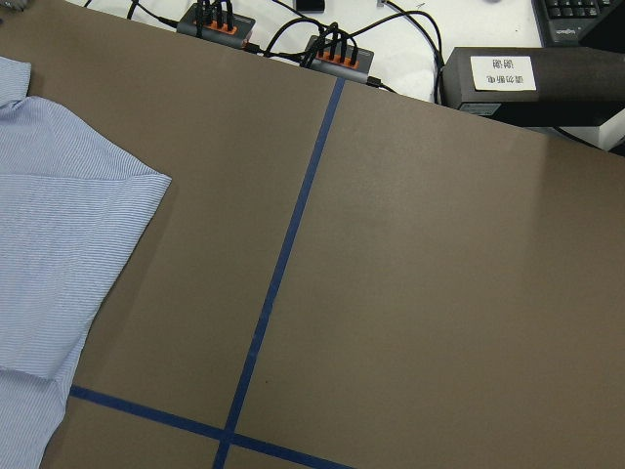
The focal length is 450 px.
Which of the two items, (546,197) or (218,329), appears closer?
(218,329)

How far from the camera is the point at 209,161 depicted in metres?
0.490

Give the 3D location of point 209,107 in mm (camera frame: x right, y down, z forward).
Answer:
(-117, -140, 505)

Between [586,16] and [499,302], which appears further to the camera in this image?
[586,16]

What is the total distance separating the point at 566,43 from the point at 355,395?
0.586 meters

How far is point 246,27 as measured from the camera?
0.622m

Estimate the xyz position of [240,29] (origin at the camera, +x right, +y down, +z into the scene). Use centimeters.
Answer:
(-10.0, -27.8, 61.8)

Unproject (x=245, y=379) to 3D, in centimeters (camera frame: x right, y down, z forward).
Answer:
(-6.6, 14.1, 43.6)

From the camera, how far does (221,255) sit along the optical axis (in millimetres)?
465

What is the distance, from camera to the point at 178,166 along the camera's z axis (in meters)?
0.487

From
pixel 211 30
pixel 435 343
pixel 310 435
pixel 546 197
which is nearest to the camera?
pixel 310 435

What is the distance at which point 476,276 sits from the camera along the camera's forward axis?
0.474 metres

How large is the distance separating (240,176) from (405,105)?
0.205 m

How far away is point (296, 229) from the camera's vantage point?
476 mm

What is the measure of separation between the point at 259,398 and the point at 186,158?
0.853 feet

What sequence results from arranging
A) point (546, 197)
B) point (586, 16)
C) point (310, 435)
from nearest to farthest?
point (310, 435)
point (546, 197)
point (586, 16)

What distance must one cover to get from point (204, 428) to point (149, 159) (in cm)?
28.0

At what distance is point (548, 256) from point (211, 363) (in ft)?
1.207

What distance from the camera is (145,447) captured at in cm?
41.6

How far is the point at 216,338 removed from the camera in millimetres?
444

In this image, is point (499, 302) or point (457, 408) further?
point (499, 302)

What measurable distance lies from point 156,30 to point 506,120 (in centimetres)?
45.7

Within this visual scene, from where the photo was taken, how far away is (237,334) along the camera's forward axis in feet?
1.463
